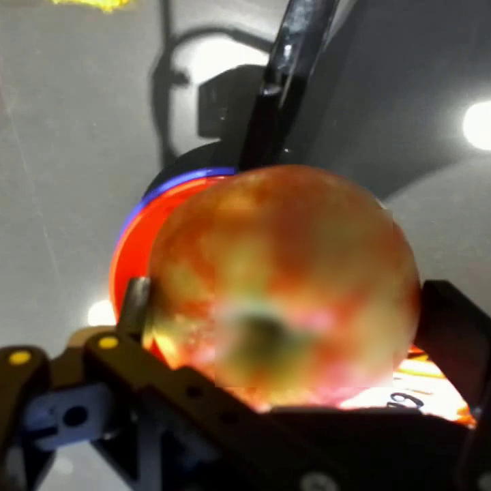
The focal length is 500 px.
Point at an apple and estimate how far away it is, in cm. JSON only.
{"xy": [285, 295], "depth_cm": 13.5}
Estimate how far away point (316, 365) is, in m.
0.137
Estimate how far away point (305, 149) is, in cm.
29.4
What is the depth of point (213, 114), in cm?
29.3
